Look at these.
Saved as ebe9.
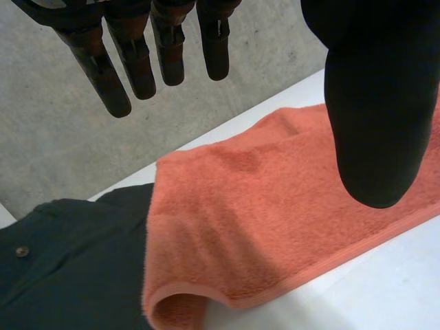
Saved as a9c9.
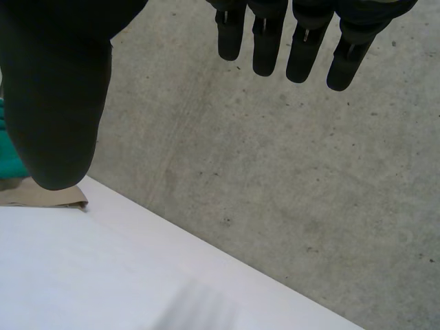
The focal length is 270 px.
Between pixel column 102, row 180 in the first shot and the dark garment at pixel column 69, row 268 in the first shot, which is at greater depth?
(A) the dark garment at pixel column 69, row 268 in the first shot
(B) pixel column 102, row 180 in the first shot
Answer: B
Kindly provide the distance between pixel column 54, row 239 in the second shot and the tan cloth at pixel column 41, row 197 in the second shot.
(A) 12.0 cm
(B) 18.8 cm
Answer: A
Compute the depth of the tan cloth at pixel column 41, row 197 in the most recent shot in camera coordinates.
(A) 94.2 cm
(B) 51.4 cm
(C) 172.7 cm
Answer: B
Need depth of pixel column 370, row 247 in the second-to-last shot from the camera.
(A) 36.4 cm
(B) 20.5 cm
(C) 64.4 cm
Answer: B
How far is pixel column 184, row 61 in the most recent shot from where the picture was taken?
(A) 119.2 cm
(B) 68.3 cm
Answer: B
